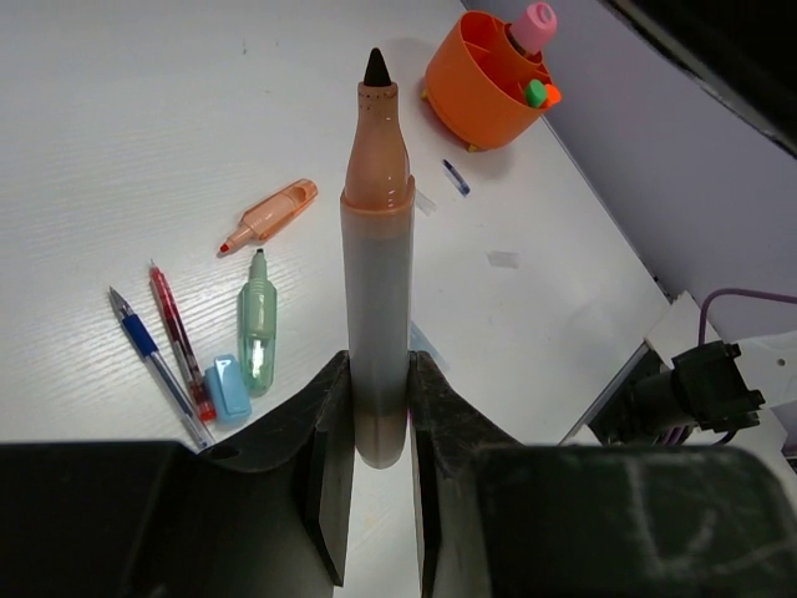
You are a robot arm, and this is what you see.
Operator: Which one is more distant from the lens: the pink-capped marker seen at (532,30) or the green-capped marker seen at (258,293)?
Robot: pink-capped marker
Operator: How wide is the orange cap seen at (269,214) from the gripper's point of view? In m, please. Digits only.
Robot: 0.028
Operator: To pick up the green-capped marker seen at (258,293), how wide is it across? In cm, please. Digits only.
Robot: 2.7
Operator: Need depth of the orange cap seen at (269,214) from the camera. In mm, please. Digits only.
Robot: 404
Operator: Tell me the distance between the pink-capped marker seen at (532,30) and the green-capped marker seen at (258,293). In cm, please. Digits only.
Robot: 41.4
